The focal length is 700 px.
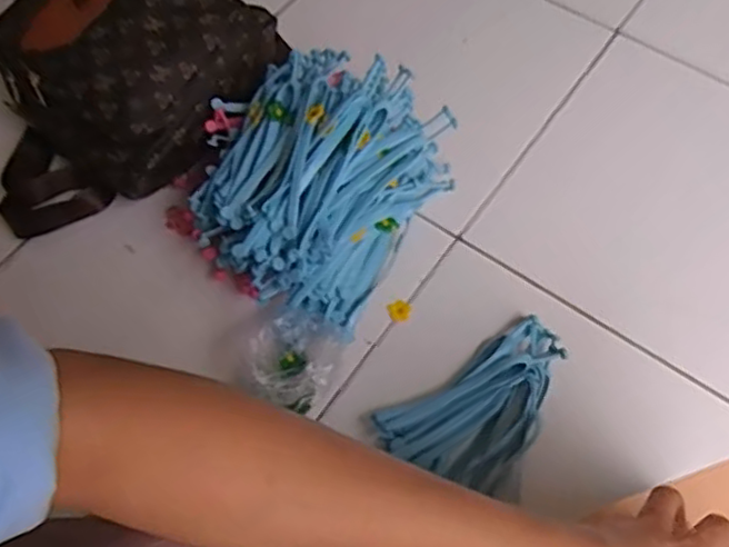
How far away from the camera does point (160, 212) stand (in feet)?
2.61

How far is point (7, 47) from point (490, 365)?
1.998 feet

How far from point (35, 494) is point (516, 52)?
0.83 m

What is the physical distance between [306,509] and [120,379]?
84 millimetres

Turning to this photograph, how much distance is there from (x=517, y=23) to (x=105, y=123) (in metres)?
0.54

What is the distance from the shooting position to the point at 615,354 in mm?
716

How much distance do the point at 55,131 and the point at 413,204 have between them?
1.335 feet

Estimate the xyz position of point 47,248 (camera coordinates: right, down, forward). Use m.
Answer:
(-0.350, -0.028, 0.772)

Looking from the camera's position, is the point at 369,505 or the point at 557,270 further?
the point at 557,270

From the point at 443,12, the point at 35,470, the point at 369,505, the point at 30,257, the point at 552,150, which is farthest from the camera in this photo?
the point at 443,12

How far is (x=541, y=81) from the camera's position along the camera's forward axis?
0.89 metres

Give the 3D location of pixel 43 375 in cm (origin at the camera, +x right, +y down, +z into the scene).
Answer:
(-10.8, 3.4, 23.5)

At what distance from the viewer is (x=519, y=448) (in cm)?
66.0

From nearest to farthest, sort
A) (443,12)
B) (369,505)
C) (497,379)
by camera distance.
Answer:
(369,505), (497,379), (443,12)

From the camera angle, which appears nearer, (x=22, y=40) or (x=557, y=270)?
(x=22, y=40)

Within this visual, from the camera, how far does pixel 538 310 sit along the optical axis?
29.05 inches

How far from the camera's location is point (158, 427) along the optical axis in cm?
24.8

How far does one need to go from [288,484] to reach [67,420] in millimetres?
81

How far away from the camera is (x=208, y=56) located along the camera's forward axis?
73.6 cm

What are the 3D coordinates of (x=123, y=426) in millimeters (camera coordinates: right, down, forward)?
(-85, 54, 246)

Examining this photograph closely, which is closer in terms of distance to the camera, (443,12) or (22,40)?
(22,40)

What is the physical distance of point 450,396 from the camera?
0.68 m

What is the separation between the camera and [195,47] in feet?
2.40
